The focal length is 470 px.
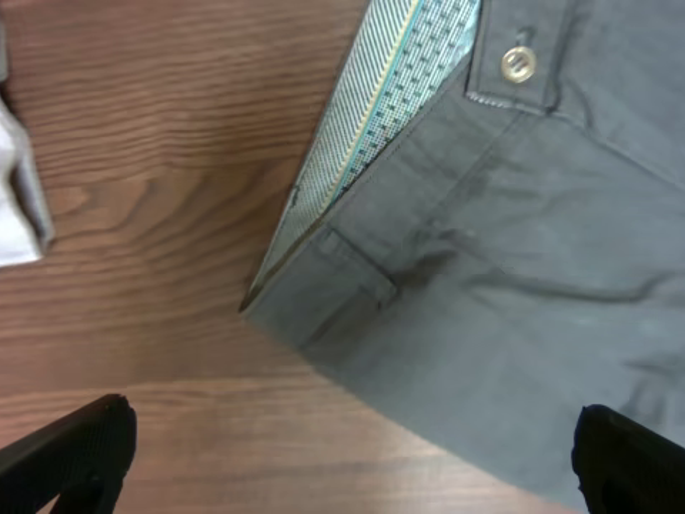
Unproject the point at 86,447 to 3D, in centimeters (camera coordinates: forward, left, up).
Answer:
(8.1, 4.4, -3.3)

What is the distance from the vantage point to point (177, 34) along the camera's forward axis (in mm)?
225

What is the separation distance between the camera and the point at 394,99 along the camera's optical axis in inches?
8.89

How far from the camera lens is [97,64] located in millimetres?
233

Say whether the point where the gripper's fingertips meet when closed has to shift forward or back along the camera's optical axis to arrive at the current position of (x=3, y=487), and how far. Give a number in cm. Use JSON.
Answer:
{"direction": "back", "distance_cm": 3.2}

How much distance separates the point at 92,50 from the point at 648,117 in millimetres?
274

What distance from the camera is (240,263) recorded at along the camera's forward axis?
0.259 meters

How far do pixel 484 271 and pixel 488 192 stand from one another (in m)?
0.044

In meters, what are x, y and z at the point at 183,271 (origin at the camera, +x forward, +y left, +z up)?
(0.263, 0.089, -0.008)

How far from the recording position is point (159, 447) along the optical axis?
0.302 m

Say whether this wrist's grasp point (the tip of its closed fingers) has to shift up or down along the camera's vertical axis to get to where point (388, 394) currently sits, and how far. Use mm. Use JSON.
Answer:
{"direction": "down", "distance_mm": 47}

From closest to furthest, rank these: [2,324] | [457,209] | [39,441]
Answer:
[39,441]
[457,209]
[2,324]

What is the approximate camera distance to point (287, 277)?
237 mm

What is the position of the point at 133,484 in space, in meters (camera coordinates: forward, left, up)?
(0.313, 0.140, -0.153)

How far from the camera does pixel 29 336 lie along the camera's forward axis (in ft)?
0.933

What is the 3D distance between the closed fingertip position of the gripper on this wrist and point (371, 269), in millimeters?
153

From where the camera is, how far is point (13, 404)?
30.1cm

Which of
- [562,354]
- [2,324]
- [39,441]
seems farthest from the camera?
[2,324]

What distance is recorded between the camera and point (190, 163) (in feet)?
0.801

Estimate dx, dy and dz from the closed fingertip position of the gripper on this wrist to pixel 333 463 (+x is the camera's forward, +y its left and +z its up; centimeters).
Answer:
(20.1, 0.8, -9.8)

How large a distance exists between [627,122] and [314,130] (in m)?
0.153

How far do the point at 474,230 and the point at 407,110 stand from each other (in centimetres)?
7.1

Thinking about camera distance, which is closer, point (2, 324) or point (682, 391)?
point (682, 391)

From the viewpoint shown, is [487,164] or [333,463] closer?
[487,164]

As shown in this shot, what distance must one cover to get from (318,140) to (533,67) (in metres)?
0.109

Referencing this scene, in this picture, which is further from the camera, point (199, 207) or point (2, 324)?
point (2, 324)

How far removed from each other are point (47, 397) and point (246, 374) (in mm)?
131
